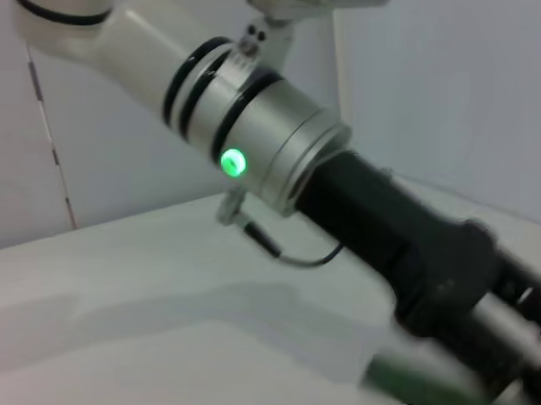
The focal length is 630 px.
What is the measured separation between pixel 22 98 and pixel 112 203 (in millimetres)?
152

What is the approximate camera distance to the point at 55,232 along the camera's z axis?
0.736 meters

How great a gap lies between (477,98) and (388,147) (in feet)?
0.525

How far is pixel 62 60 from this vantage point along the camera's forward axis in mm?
695

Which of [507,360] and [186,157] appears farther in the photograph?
[186,157]

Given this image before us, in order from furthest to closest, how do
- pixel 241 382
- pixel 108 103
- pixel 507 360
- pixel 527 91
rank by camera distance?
pixel 108 103 → pixel 527 91 → pixel 241 382 → pixel 507 360

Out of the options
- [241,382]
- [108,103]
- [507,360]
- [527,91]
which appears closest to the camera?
[507,360]

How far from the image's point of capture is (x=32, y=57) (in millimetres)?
679

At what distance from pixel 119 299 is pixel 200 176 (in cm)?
25.1

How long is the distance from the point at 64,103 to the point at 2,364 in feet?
1.046

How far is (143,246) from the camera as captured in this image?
0.668 m

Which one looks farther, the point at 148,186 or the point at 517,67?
the point at 148,186

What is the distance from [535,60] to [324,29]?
1.011ft

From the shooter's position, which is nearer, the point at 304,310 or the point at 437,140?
the point at 304,310

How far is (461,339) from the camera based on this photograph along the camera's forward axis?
0.303m

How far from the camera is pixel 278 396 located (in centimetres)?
41.0

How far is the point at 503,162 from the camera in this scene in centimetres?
59.7

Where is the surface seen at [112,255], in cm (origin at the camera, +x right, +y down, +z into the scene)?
(-16.5, 5.5, 65.5)

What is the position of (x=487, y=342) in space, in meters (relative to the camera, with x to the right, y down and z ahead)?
(0.103, 0.066, 0.301)

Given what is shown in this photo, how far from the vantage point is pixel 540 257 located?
535 mm

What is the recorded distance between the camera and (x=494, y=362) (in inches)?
11.83

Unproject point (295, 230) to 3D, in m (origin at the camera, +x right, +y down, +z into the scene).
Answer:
(0.026, 0.029, 0.656)

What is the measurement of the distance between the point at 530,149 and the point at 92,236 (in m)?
0.462
